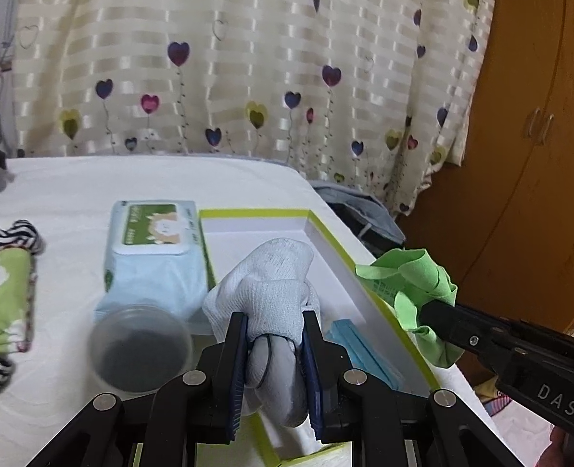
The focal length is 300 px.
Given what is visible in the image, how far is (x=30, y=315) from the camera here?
0.618 feet

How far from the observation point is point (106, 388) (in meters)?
0.13

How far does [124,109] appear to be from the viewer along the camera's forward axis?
56.8cm

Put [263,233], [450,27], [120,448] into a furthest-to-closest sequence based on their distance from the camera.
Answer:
[450,27] > [263,233] > [120,448]

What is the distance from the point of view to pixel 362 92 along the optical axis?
0.79 metres

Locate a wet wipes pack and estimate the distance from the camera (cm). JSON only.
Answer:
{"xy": [154, 253], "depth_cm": 21.1}

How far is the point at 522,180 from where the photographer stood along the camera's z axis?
2.201ft

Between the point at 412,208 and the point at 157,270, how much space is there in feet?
3.19

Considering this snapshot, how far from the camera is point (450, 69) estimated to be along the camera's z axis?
731 millimetres

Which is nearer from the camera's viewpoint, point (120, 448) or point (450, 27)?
point (120, 448)

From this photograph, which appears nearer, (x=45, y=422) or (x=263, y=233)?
(x=45, y=422)

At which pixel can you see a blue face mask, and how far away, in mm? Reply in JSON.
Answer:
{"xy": [361, 350], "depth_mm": 221}

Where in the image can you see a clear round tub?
(142, 350)

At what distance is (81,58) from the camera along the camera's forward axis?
17.39 inches

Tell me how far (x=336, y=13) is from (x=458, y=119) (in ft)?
1.69

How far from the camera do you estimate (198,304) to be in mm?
215

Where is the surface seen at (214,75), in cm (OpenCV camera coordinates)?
(-16.0, -36.4, 59.7)

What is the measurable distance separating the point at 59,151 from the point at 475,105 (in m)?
1.21

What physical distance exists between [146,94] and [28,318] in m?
0.58

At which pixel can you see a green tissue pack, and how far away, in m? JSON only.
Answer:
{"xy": [415, 287], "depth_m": 0.148}

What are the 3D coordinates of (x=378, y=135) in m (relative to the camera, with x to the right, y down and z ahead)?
(0.299, -0.318, 0.892)
